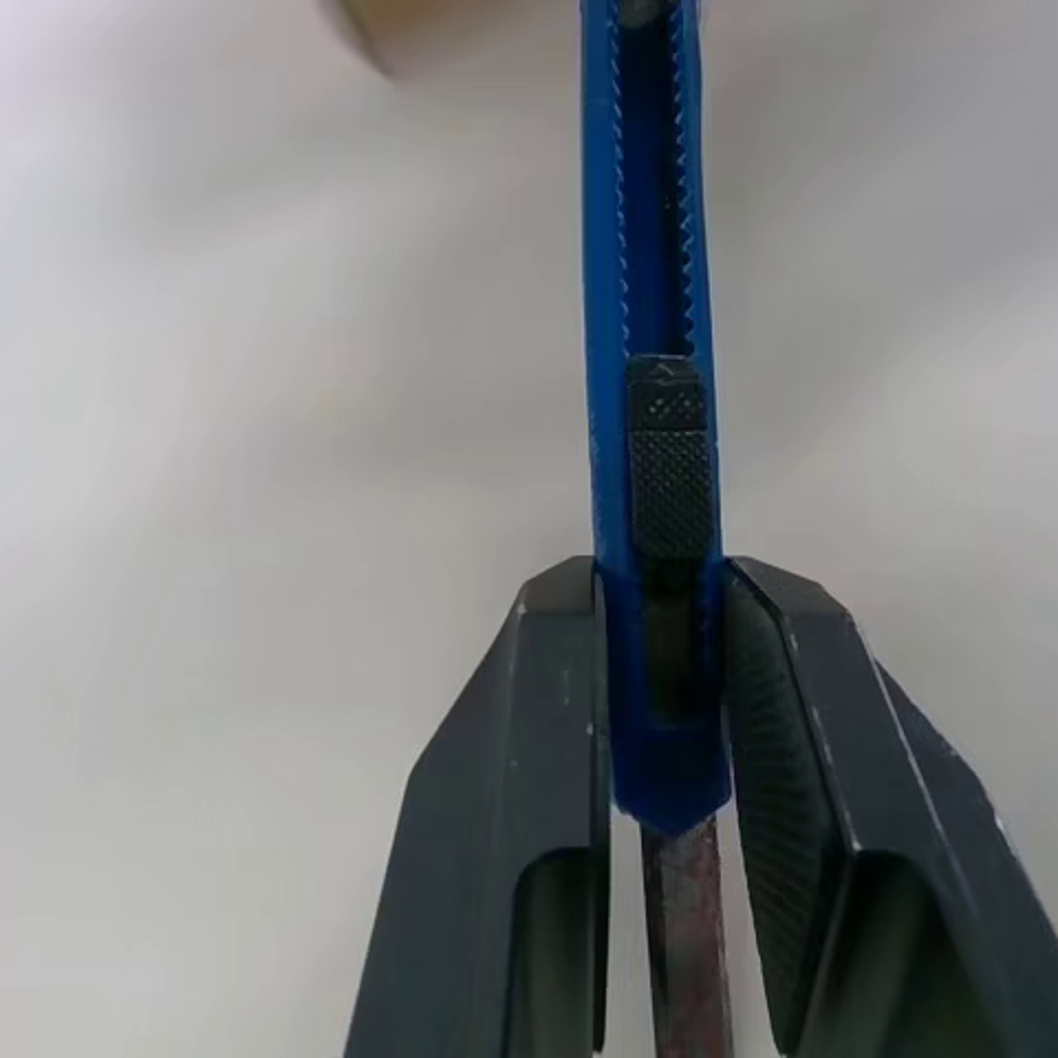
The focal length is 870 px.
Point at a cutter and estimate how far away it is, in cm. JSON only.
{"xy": [646, 263], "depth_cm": 9.8}
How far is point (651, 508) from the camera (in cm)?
9.0
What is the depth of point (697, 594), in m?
0.091
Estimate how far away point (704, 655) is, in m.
0.090
